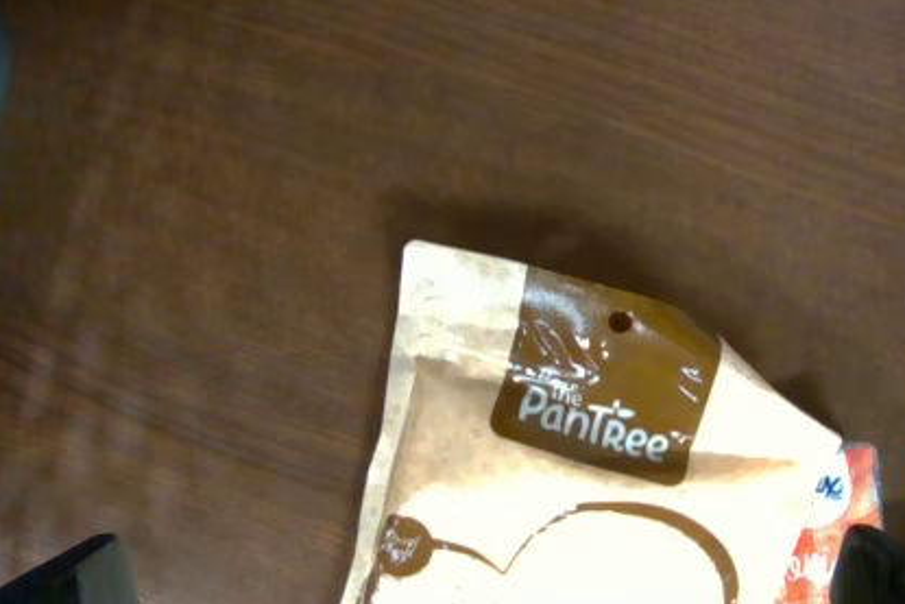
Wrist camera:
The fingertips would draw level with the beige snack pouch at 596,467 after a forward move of 127mm.
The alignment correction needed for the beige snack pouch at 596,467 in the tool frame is 38mm to the right and 81mm down.
